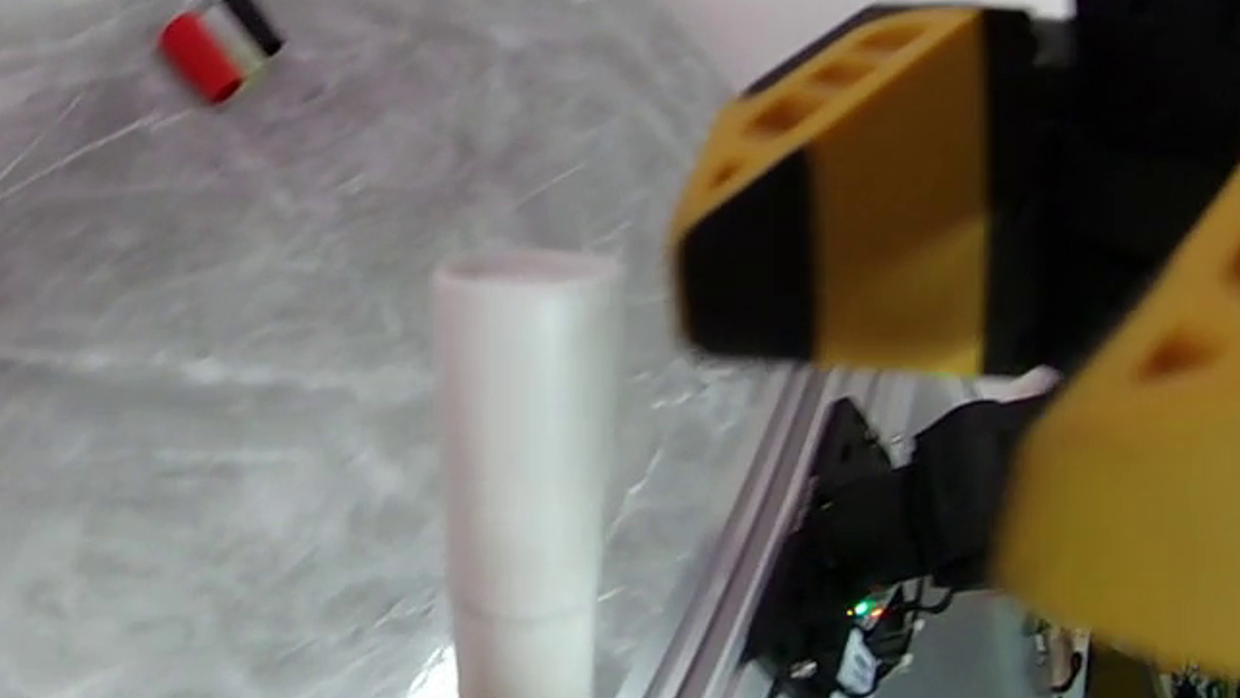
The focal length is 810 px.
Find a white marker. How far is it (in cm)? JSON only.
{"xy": [527, 322], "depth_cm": 6.1}
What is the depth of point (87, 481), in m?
0.216
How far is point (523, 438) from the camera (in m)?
0.063
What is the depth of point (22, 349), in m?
0.214
